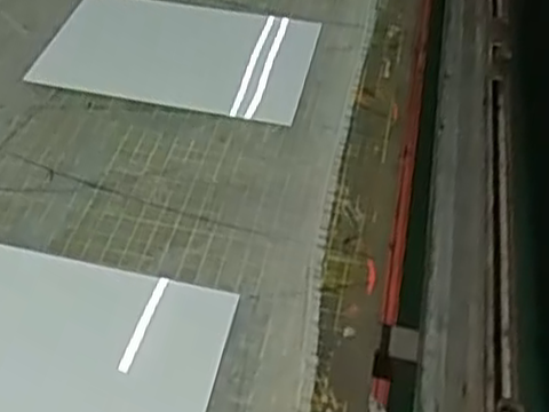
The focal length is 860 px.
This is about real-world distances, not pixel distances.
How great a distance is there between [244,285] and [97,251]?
0.15 m

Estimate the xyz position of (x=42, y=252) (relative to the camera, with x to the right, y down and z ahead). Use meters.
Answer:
(-0.232, 0.047, 0.847)

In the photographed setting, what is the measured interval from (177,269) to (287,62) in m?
0.50

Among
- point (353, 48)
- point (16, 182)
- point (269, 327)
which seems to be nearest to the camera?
point (269, 327)

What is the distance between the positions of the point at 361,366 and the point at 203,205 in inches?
9.30

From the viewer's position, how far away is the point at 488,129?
39.08 inches

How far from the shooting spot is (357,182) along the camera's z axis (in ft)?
3.12

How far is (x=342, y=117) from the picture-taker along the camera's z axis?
1.04 meters

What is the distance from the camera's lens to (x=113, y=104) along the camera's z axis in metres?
1.00

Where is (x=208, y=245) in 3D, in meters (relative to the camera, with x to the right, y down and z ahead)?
(-0.067, 0.040, 0.867)

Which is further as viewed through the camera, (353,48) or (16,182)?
(353,48)

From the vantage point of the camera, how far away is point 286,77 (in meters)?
1.28

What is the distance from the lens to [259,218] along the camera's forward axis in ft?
2.94

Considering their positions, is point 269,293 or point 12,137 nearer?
point 269,293

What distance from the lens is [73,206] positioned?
0.89 m

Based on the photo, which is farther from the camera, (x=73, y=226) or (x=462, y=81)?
(x=462, y=81)

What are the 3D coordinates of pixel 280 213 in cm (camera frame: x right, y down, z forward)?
(0.6, 0.8, 90.6)

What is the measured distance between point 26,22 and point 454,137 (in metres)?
0.58

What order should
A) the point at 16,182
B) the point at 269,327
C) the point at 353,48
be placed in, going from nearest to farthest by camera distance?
the point at 269,327 < the point at 16,182 < the point at 353,48

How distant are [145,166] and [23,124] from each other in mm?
157

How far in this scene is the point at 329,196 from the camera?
3.074ft

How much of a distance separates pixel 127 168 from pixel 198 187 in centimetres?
8.4

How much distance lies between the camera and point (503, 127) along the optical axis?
3.436 ft
